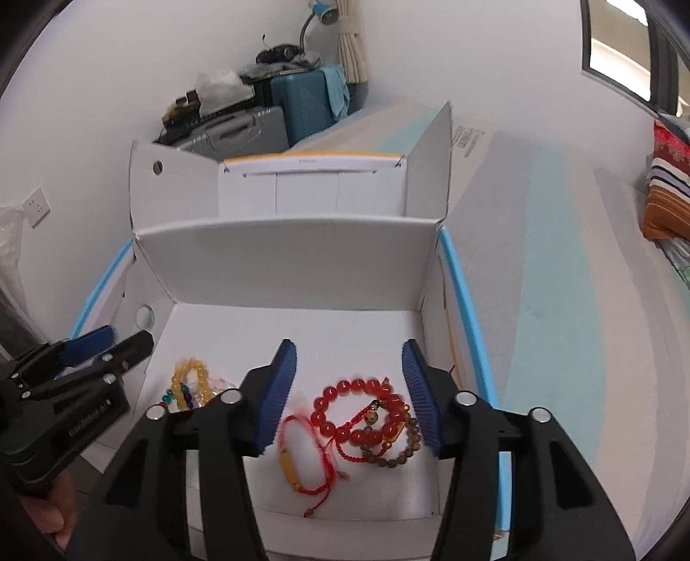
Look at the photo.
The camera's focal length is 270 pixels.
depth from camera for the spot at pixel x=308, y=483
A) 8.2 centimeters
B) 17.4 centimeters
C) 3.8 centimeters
B) 17.4 centimeters
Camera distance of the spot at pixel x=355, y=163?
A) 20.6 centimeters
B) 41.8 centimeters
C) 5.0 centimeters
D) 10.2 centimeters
B) 41.8 centimeters
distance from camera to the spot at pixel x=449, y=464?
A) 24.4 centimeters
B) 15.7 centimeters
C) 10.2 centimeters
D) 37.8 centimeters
B) 15.7 centimeters
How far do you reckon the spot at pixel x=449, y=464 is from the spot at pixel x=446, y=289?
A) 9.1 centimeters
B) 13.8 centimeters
B) 13.8 centimeters
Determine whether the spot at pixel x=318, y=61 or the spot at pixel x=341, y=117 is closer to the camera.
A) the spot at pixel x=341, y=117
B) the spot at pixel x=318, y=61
B) the spot at pixel x=318, y=61
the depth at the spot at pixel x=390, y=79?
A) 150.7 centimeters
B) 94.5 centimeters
B) 94.5 centimeters
